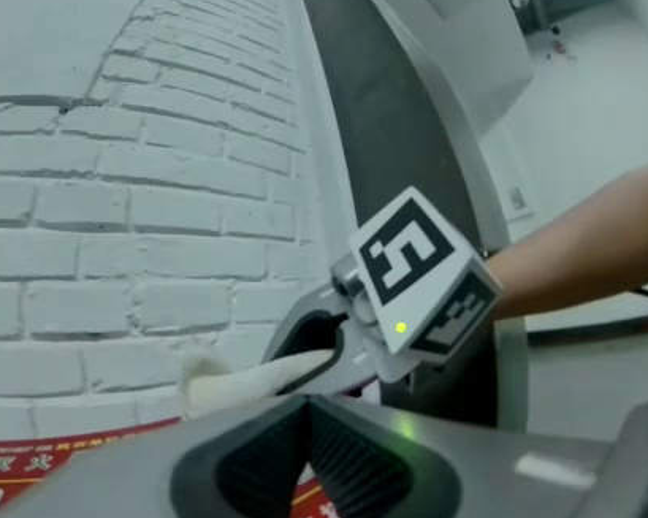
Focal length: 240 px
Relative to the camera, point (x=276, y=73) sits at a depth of 480 mm.
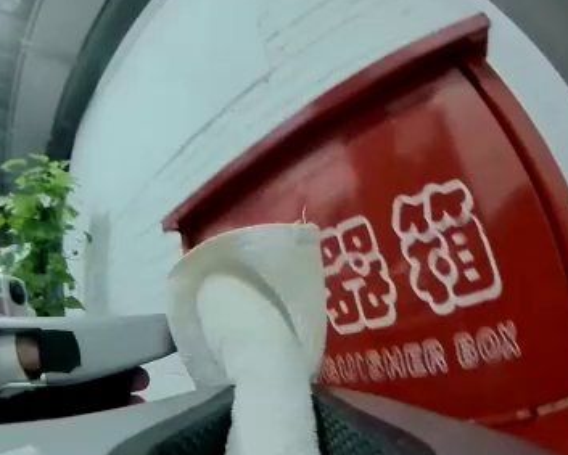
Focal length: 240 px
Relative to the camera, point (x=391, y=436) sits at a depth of 52 mm.
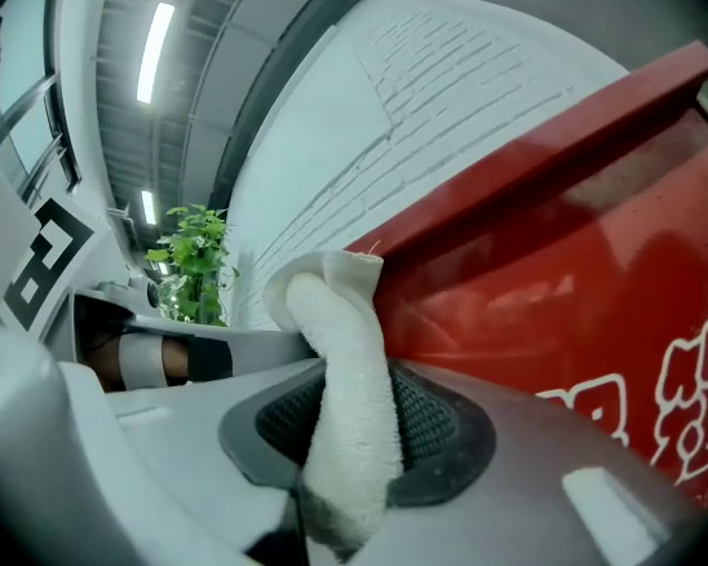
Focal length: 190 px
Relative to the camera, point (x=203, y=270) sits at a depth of 1076 mm.
